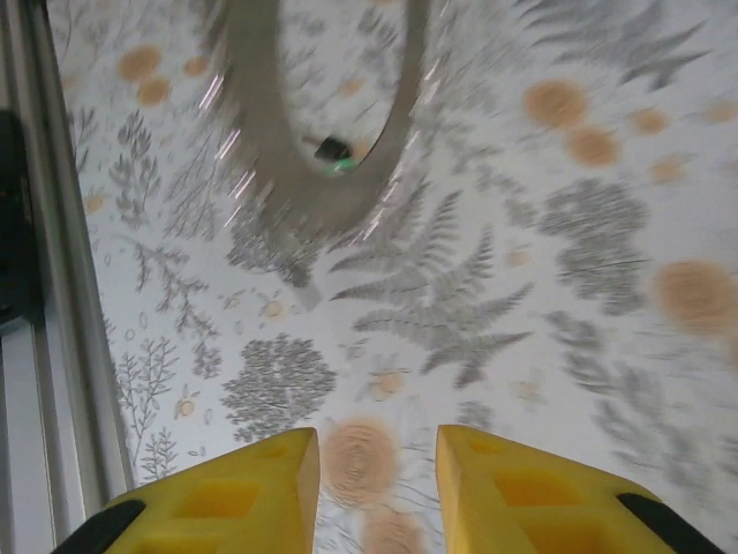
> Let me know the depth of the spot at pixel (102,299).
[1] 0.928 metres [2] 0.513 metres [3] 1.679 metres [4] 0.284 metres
4
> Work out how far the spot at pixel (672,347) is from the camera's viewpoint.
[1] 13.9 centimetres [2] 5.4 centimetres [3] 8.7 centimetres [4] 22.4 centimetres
4
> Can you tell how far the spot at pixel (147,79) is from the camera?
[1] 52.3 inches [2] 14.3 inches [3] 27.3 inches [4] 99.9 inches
2
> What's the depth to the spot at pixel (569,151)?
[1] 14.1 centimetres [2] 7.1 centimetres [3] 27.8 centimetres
3
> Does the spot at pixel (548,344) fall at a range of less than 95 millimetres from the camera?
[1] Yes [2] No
2
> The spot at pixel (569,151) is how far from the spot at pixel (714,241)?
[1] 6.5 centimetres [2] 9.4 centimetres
2
